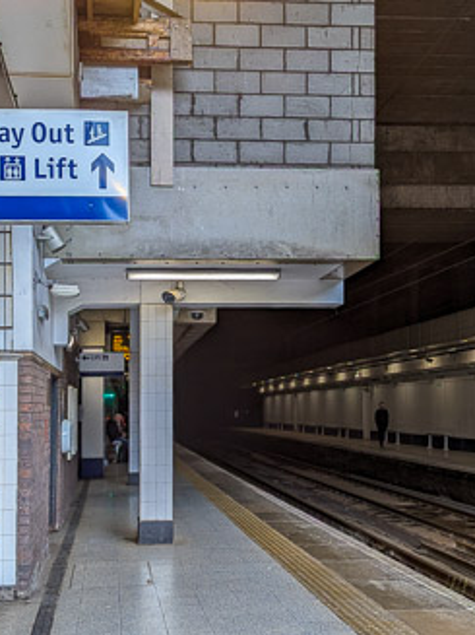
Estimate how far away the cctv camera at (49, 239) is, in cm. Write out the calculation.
Edge pixels: (41, 226), (62, 249)
Real size ≈ 27.6 cm
Size in the image = sqrt((62 - 41)^2 + (249 - 226)^2) = 31 px
Focal length ≈ 1060 px
Depth = focal length * real size / size in the image = 1060 * 27.6 / 31 = 943.7 cm
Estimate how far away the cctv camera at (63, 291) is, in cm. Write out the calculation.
Edge pixels: (49, 289), (80, 292)
Real size ≈ 33.2 cm
Size in the image = sqrt((80 - 49)^2 + (292 - 289)^2) = 31 px
Depth = focal length * real size / size in the image = 1060 * 33.2 / 31 = 1135.2 cm
